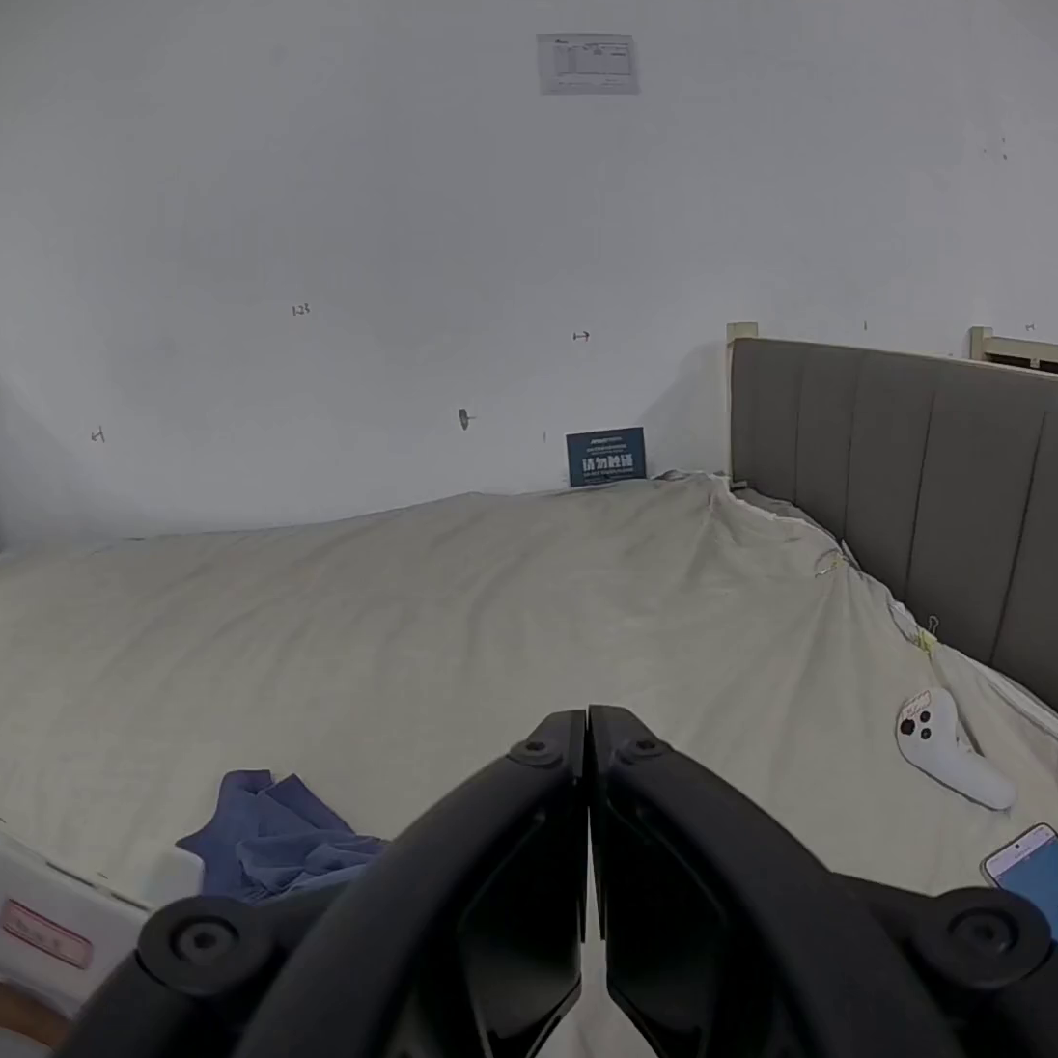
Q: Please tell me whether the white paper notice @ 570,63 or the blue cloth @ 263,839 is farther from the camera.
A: The more distant is the white paper notice.
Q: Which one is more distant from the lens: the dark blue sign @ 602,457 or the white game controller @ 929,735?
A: The dark blue sign is the farther one.
